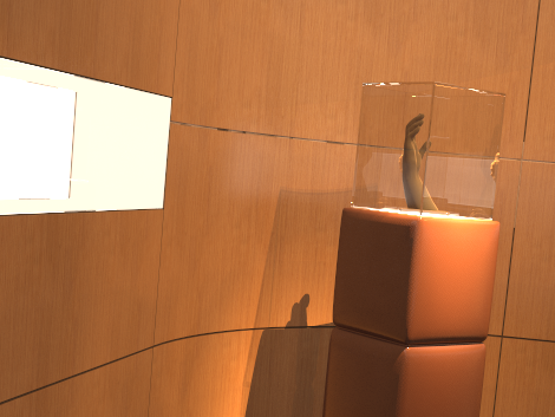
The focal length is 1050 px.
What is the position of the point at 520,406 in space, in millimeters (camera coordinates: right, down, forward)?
(1153, 943, 4940)

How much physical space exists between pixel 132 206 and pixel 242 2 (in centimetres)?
112

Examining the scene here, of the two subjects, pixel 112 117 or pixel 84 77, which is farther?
pixel 112 117

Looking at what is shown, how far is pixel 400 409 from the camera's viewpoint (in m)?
3.93

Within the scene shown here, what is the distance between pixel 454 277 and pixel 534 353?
1.13m

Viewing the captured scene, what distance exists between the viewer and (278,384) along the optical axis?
4.63 m

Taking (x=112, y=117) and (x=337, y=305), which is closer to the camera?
(x=112, y=117)

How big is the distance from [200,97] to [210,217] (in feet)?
1.60

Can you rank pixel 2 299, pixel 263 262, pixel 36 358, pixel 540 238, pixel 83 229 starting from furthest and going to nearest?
pixel 540 238 → pixel 263 262 → pixel 83 229 → pixel 36 358 → pixel 2 299

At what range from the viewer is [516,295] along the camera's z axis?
4.93m

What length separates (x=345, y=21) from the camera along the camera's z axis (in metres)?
4.67

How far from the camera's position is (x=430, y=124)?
12.9 ft

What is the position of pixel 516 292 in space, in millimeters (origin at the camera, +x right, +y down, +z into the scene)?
(1125, 396, 4928)

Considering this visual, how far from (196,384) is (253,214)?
2.48ft

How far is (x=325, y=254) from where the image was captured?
4.72 m

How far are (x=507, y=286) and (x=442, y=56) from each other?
1115 mm

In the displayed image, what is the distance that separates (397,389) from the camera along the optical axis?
3935 mm

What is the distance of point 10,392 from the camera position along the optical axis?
9.37 feet

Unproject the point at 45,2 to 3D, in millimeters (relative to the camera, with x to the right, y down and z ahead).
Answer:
(-630, -555, 2874)

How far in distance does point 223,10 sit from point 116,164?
40.0 inches

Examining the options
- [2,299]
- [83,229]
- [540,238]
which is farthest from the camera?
[540,238]

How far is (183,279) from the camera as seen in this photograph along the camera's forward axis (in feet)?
13.3

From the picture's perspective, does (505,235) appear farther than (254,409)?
Yes
